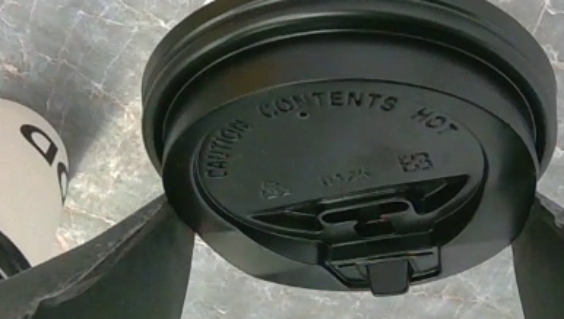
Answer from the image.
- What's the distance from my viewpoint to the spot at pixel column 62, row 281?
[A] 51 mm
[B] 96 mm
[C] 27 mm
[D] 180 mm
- [B] 96 mm
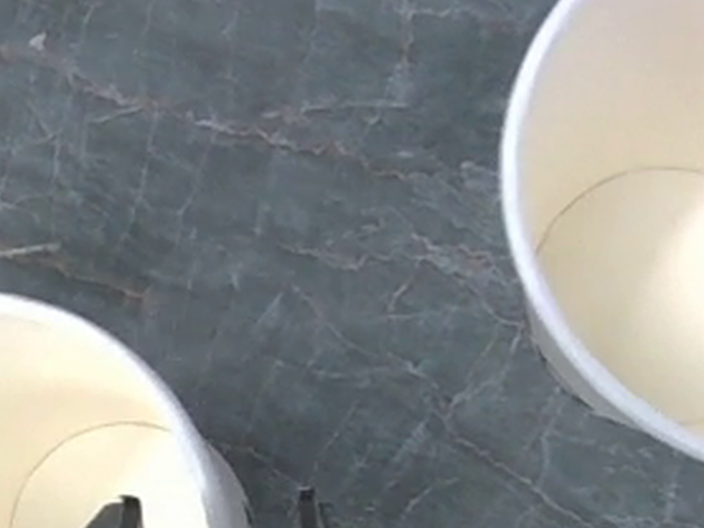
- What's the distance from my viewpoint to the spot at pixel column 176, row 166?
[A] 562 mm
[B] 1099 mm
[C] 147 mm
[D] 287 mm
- [D] 287 mm
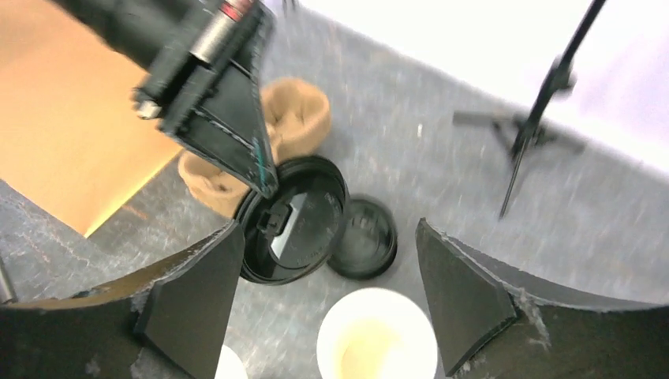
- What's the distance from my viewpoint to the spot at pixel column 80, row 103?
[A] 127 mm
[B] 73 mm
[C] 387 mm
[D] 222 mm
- [C] 387 mm
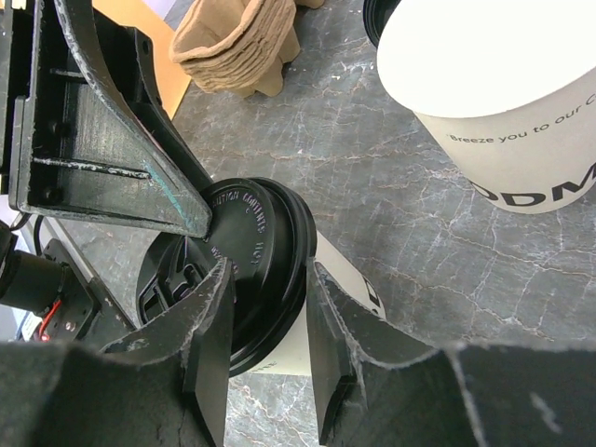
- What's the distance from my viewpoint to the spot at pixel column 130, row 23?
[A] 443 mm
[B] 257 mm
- [A] 443 mm
